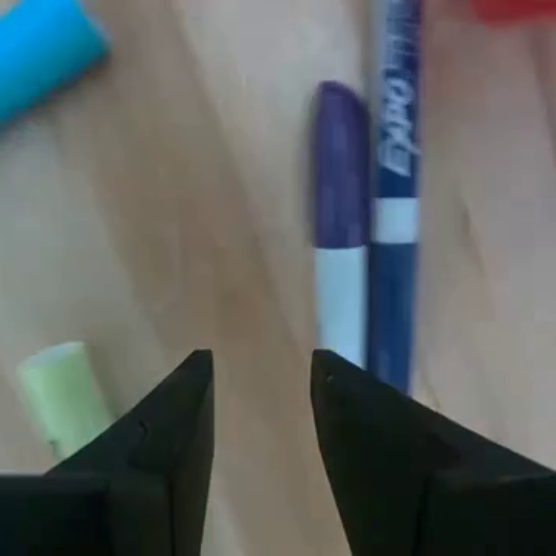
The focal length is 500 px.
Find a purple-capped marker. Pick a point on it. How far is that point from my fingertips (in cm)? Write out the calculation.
Where the fingertips would meet: pixel (263, 366), depth ≈ 10.9 cm
Purple-capped marker: pixel (342, 124), depth ≈ 11.9 cm
Ahead = object depth - fingertip depth = 11.9 - 10.9 = 1.0 cm
Right of the fingertips ≈ 2.0 cm
Down from the fingertips ≈ -5.6 cm
Total distance = √(ahead² + right² + down²) = √(1.0² + 2.0² + (-5.6)²) = 6.0 cm
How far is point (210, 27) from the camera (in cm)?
12.1
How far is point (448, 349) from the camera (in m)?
0.133
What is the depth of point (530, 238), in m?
0.127
